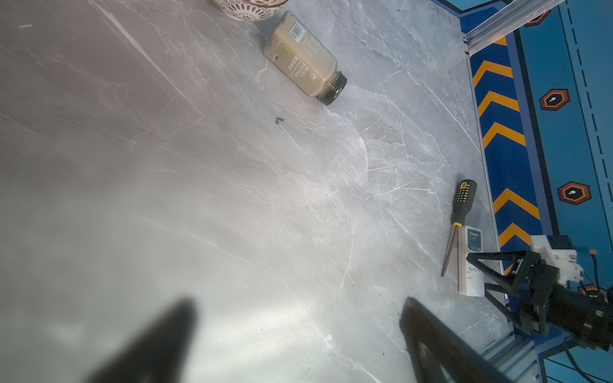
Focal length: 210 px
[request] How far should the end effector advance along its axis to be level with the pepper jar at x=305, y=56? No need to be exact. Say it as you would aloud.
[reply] twenty-three centimetres
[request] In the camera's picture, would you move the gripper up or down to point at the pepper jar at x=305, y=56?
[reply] up
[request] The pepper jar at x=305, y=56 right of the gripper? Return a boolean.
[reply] true
